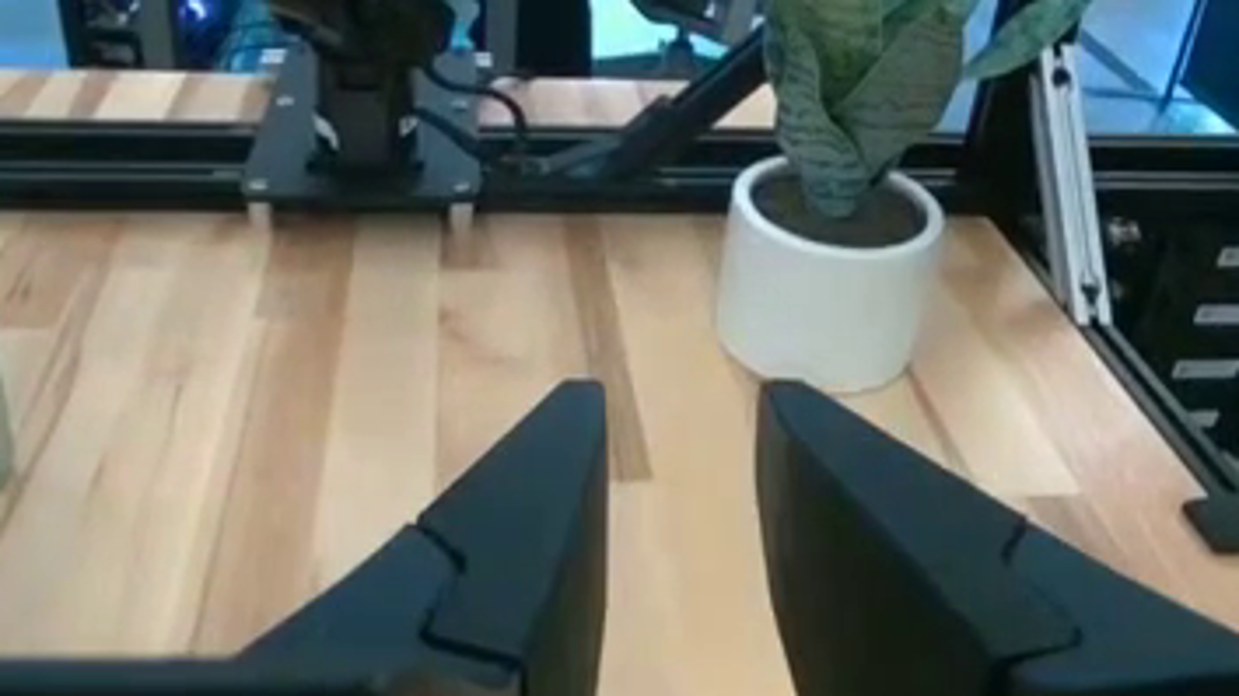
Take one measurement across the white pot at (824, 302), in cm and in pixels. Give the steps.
Physical size ≈ 9.4 cm
Edge pixels: (724, 263), (935, 293)
Size in the image = √((935 − 724)² + (293 − 263)²) = 213 px
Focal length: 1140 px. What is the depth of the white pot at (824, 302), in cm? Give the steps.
Depth = focal length × physical size / size in the image = 1140 × 9.4 / 213 = 50.3 cm
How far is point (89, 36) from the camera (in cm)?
235.3
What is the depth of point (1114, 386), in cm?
53.0
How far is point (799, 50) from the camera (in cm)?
45.5
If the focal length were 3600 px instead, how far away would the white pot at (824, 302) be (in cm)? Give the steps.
Depth = focal length × physical size / size in the image = 3600 × 9.4 / 213 = 158.9 cm
